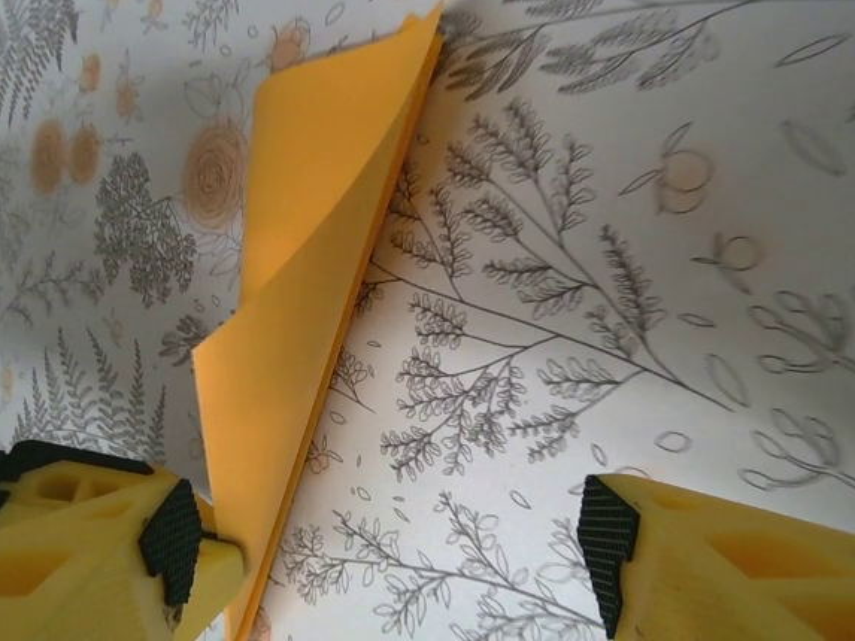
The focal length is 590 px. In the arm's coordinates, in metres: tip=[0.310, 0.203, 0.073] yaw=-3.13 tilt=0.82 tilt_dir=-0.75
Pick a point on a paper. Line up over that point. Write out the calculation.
Paper: at (270, 416)
Where the gripper would land: (541, 445)
Error right in the image ~ -0.064 m
Error up in the image ~ 0.007 m
Image right, in the arm's axes = (cos(yaw), sin(yaw)) = (cos(-3.13), sin(-3.13)) = (-1.000, -0.012)
Image up, in the arm's axes = (-sin(yaw), cos(yaw)) = (0.012, -1.000)
Move = error right * image right + error up * image up = -0.064 * (-1.000, -0.012) + 0.007 * (0.012, -1.000) = (0.064, -0.006) m
Goal = tip + move = (0.310, 0.203) + (0.064, -0.006) = (0.374, 0.197) m
Length of the move = sqrt(0.064**2 + (-0.006)**2) = 0.064 m
Lined up already (within 0.02 m)? 0.064 >= 0.02, so no
